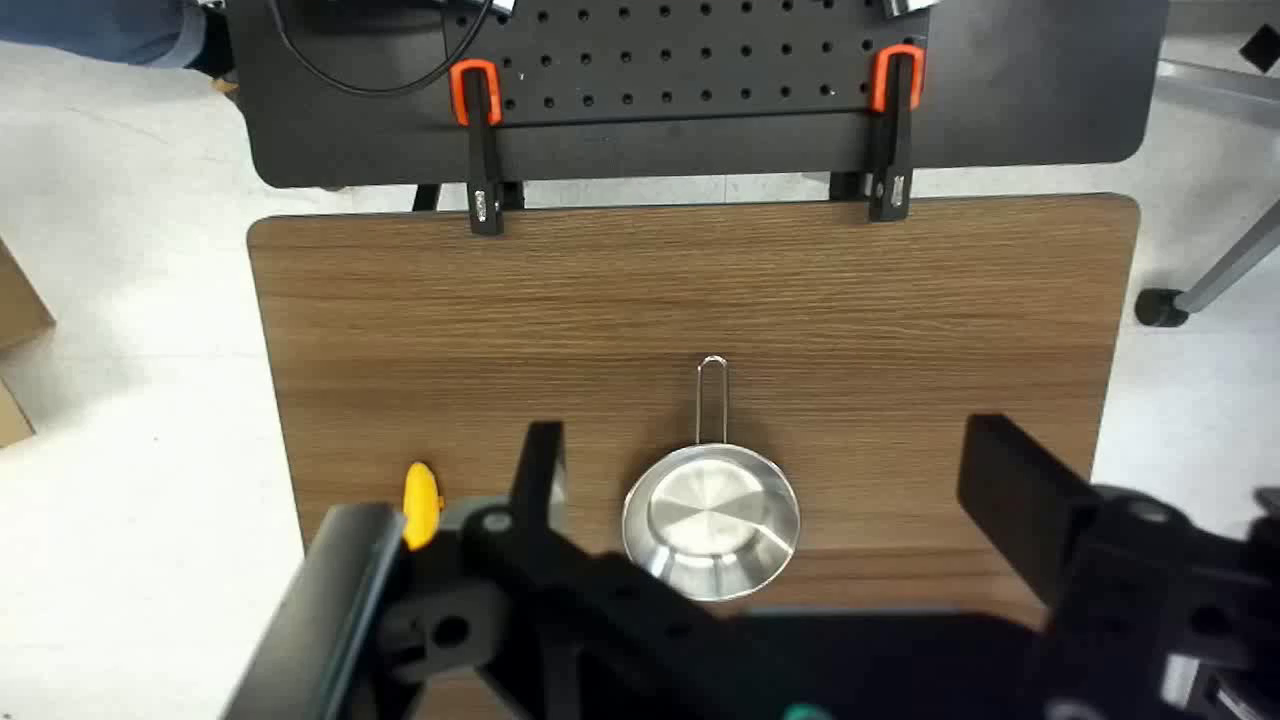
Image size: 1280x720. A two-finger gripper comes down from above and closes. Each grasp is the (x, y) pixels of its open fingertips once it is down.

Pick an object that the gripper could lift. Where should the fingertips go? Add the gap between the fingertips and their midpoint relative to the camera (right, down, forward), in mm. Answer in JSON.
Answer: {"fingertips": [[458, 150], [513, 147]], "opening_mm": 36, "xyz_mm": [-100, -137, 471]}

